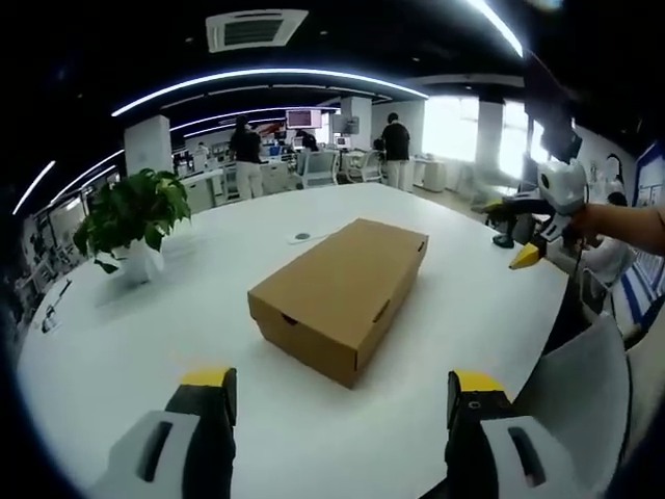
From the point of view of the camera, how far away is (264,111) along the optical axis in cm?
483.5

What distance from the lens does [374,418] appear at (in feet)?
0.68

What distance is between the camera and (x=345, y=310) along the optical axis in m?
0.23

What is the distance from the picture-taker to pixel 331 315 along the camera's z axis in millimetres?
226

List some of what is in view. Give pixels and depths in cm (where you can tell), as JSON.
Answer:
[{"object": "white round table", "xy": [156, 333]}, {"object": "small dark disc", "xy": [302, 236], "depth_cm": 60.3}, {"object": "closed brown cardboard shoe box", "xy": [341, 293], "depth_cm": 25.6}, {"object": "potted green plant", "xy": [130, 224]}]

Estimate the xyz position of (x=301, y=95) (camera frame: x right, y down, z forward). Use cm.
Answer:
(-109.8, -465.8, 436.1)

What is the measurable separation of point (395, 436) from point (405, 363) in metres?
0.11

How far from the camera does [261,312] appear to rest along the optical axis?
0.25 metres

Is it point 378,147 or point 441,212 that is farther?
point 378,147

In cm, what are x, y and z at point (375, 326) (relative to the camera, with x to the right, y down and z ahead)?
(3.4, 6.0, 22.5)

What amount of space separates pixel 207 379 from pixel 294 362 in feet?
0.69

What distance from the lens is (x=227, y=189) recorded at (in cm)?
258.4

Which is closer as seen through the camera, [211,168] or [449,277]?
[449,277]

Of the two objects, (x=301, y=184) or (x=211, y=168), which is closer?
(x=301, y=184)

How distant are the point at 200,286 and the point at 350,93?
6.11 m

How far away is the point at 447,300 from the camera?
0.38m

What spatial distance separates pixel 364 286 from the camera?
266 millimetres

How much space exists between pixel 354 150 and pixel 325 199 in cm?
299.3
